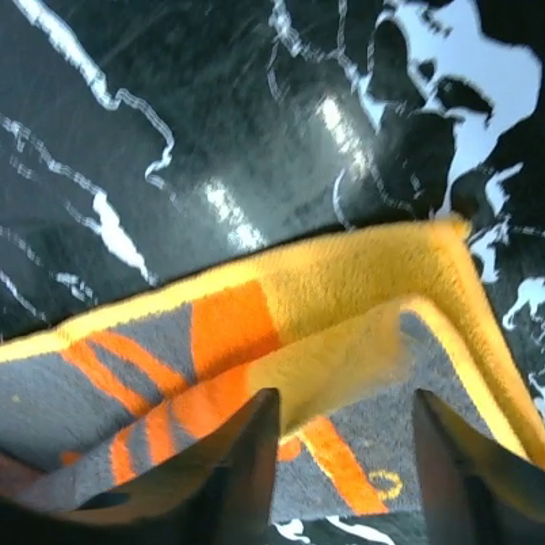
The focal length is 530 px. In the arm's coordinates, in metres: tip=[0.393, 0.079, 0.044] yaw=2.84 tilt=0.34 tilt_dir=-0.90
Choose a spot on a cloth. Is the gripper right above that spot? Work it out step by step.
Cloth: at (347, 321)
Spot straight below the gripper: (366, 347)
Error right in the image ~ -0.008 m
Error up in the image ~ 0.004 m
Image right, in the arm's axes = (cos(yaw), sin(yaw)) = (cos(2.84), sin(2.84)) = (-0.955, 0.297)
Image up, in the arm's axes = (-sin(yaw), cos(yaw)) = (-0.297, -0.955)
Move = error right * image right + error up * image up = -0.008 * (-0.955, 0.297) + 0.004 * (-0.297, -0.955) = (0.006, -0.006) m
New position = tip + move = (0.393, 0.079) + (0.006, -0.006) = (0.399, 0.073) m
Distance to move = sqrt(0.006**2 + (-0.006)**2) = 0.008 m
Lined up (within 0.02 m)? 0.008 < 0.02, so yes
